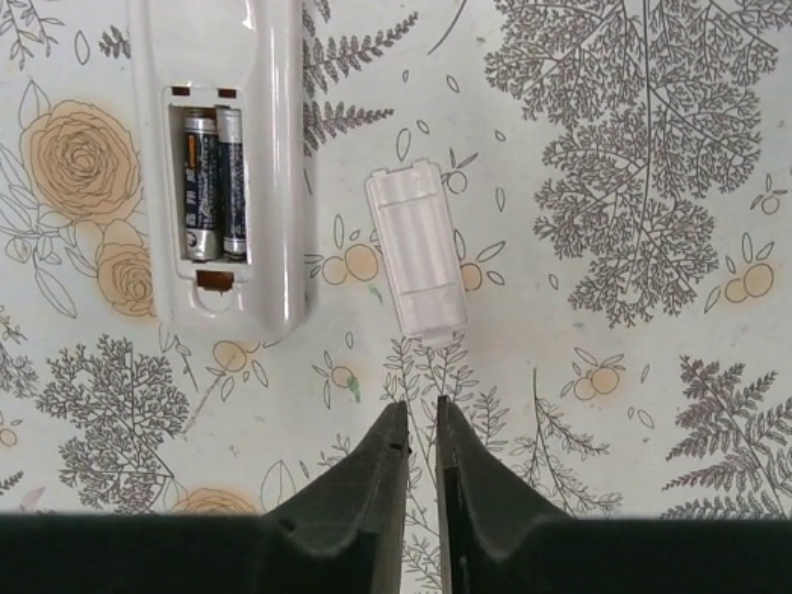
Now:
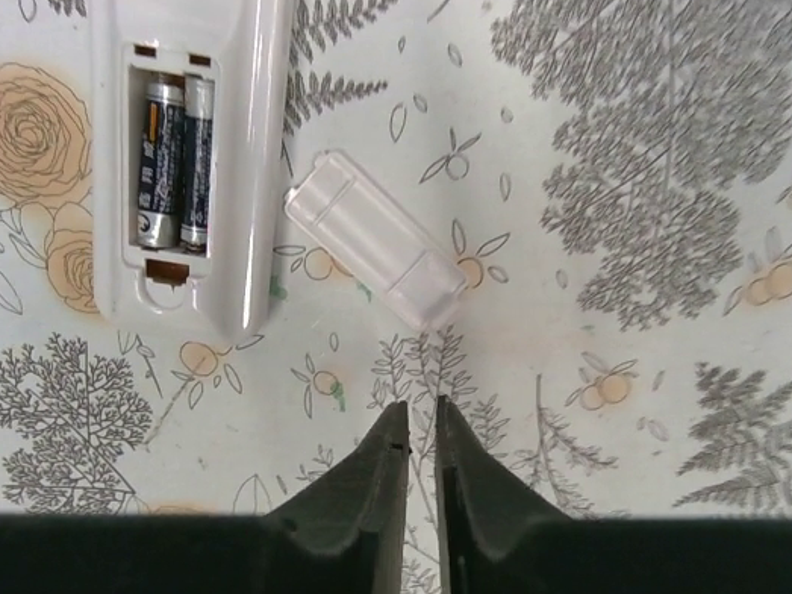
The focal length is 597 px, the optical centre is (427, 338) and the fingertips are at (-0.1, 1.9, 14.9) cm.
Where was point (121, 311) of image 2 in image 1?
[178, 317]
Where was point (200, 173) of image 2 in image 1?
[236, 190]
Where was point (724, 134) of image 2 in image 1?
[699, 148]
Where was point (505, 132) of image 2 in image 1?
[499, 151]
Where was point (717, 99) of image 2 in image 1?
[691, 117]
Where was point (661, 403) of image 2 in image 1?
[648, 394]
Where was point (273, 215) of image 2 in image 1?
[297, 228]
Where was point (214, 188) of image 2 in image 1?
[248, 205]
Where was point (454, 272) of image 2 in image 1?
[456, 276]
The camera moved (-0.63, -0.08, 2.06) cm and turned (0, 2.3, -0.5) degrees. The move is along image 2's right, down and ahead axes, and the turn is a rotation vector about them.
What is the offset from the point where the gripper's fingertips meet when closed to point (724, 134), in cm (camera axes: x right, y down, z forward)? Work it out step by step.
Match in image 1: (699, 148)
Lens distortion: small
Without the rotation = (699, 148) rotated by (0, -2.3, 0.5) degrees = (672, 154)
Shift in x = 672 - 724 = -52 px
Pixels from centre = 672 - 427 = 245 px
Depth = (focal length * move right - pixels from centre * move ahead) / shift = (597 * (-0.63) - 245 * 2.06) / (-52) = (-376.11 - 504.7) / (-52) = -880.81 / (-52) = 16.9 cm
Right of the camera ~ 8.5 cm
Down from the camera ~ -5.9 cm
From the fingertips = (right, down, depth) - fingertips = (8.5, -5.9, 16.9) - (-0.1, 1.9, 14.9) = (8.6, -7.8, 2.0) cm
Between the fingers? no
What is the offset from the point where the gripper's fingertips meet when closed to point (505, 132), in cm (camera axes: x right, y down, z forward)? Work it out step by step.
Match in image 1: (499, 151)
Lens distortion: small
Without the rotation = (499, 151) rotated by (0, -2.3, 0.5) degrees = (476, 152)
Shift in x = 476 - 505 = -29 px
Pixels from centre = 476 - 427 = 49 px
Depth = (focal length * move right - pixels from centre * move ahead) / shift = (597 * (-0.63) - 49 * 2.06) / (-29) = (-376.11 - 100.94) / (-29) = -477.05 / (-29) = 16.4 cm
Right of the camera = (x - centre x) * depth / focal length = (505 - 427) * 16.4 / 597 = 2.1 cm
Down from the camera = (y - centre y) * depth / focal length = (132 - 338) * 16.4 / 597 = -5.7 cm
From the fingertips = (right, down, depth) - fingertips = (2.1, -5.7, 16.4) - (-0.1, 1.9, 14.9) = (2.2, -7.6, 1.5) cm
Between the fingers? no
